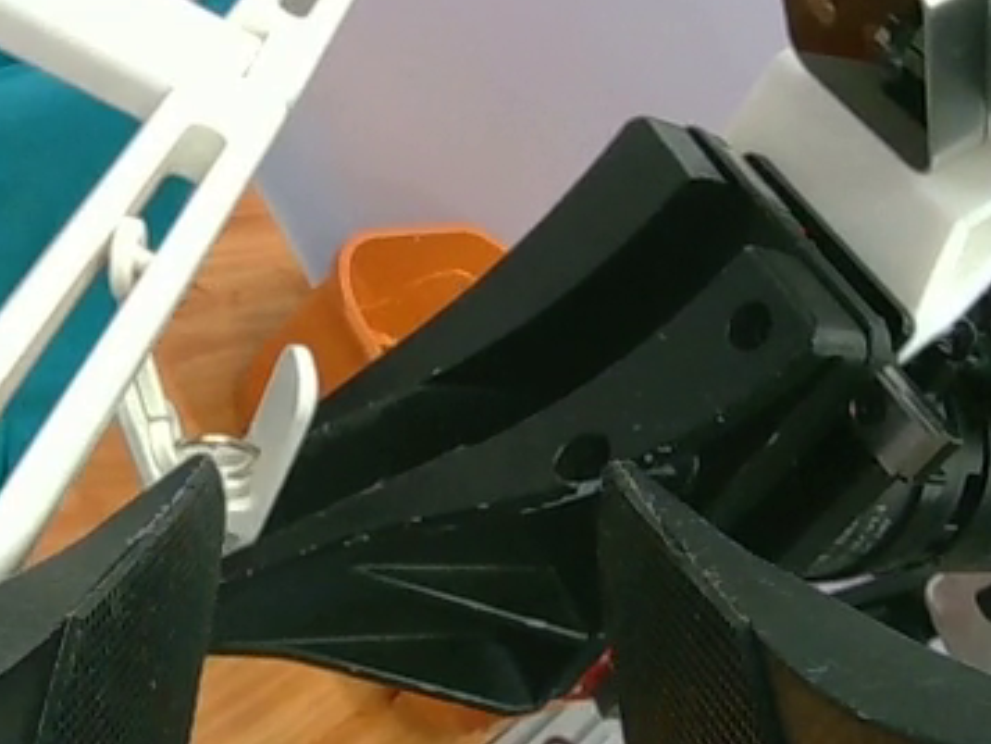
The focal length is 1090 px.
Q: The white clip seen at x=251, y=465: left or right of the hand?
A: left
Q: Along the approach direction, how far is the white clip seen at x=251, y=465 past the fingertips?
A: about 2.2cm
